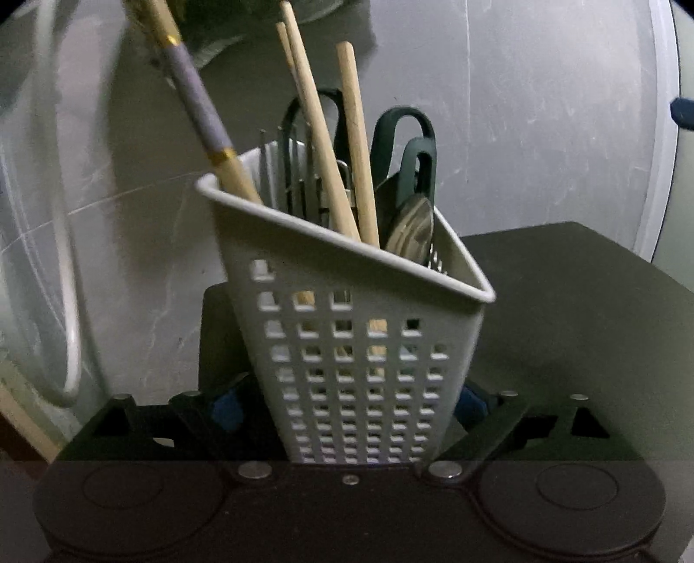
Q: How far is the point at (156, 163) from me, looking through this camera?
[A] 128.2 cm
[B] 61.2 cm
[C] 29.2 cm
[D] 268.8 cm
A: [C]
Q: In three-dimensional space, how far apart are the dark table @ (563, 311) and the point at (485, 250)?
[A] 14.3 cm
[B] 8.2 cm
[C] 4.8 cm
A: [A]
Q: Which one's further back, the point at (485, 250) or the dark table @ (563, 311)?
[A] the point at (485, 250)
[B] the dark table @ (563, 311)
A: [A]
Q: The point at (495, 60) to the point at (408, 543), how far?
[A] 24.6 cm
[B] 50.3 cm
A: [B]
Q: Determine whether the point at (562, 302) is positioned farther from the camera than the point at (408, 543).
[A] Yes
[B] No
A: [A]
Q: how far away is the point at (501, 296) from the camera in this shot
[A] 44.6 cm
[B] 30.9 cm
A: [B]
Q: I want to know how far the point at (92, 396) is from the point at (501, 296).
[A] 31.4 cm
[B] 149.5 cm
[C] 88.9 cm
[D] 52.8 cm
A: [D]
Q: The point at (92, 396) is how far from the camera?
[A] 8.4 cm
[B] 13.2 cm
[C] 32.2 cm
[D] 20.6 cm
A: [C]
